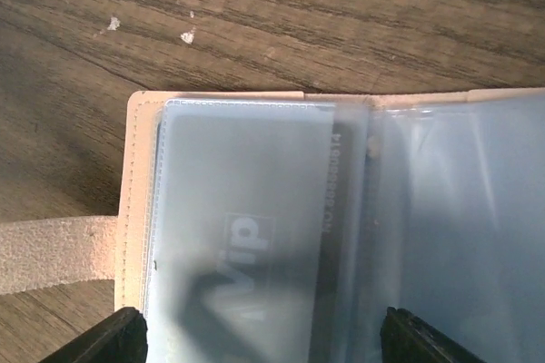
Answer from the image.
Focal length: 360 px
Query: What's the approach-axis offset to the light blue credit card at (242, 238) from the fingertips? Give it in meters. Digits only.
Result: 0.017
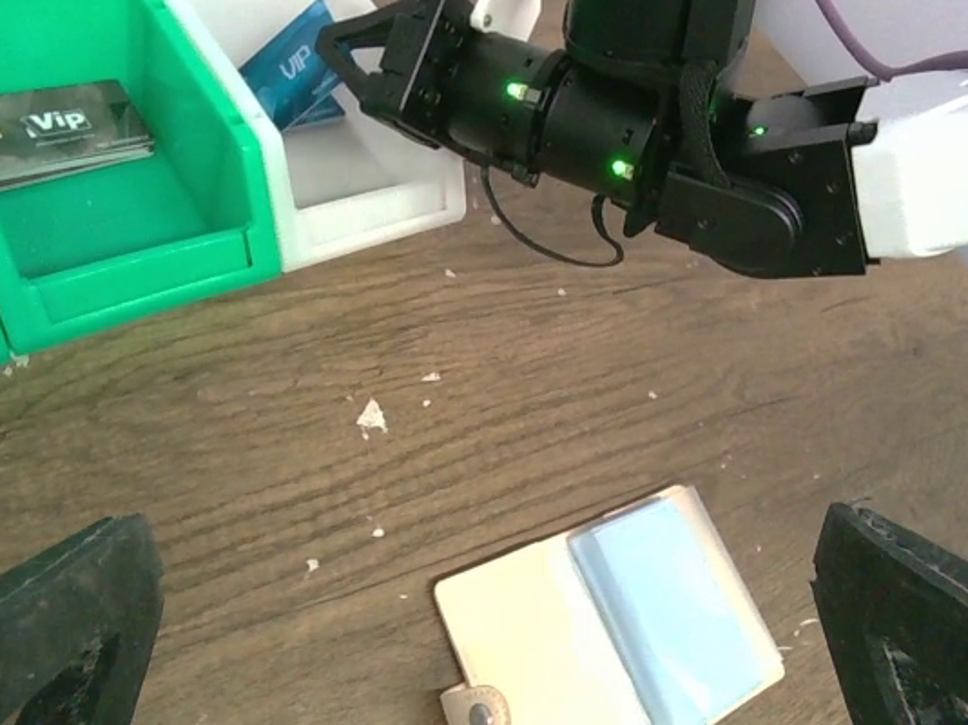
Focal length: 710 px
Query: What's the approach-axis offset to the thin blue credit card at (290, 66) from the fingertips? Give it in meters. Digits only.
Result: 0.349
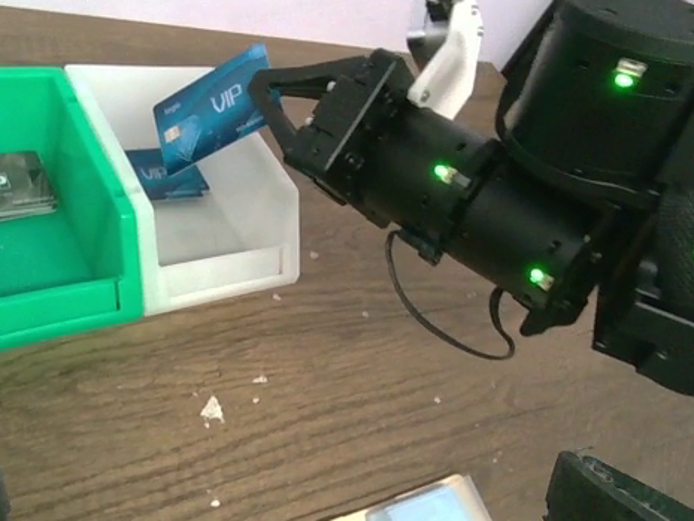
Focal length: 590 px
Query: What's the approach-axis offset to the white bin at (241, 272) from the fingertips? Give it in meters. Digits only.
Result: 0.293
